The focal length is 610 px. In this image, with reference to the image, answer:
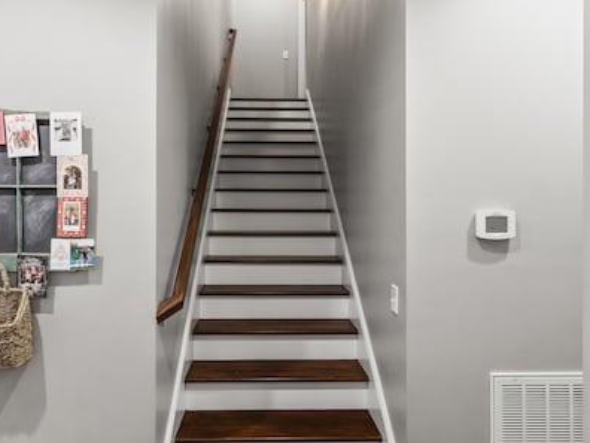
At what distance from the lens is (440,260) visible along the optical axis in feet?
7.66

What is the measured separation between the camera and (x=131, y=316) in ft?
7.52

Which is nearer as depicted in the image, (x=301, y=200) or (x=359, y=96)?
(x=359, y=96)

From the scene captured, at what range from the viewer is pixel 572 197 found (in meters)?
2.39

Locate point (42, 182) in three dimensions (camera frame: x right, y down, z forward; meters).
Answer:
(-0.95, -0.15, 2.24)

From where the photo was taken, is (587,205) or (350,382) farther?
(350,382)

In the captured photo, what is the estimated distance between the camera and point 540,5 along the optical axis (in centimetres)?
237

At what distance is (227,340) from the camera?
10.2 ft

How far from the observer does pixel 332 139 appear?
178 inches

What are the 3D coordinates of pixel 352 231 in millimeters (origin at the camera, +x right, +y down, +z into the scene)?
(330, 60, 3545)

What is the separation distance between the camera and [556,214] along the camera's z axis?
2380mm

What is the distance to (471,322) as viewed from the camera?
2.35m

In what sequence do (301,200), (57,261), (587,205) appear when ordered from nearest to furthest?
1. (587,205)
2. (57,261)
3. (301,200)

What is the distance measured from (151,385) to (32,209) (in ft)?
2.63

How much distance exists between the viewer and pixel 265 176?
4.76 metres

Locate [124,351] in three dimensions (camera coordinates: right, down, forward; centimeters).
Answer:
(-65, 49, 229)

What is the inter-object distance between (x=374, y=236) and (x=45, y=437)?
163 centimetres

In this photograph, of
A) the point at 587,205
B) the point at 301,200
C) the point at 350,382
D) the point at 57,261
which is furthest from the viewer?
the point at 301,200

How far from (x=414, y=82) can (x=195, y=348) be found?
1695 mm

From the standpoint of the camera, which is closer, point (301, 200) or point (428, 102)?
point (428, 102)

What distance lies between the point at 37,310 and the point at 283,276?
5.53 ft

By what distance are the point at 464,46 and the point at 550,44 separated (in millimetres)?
335

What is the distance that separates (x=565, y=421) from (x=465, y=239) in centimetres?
79
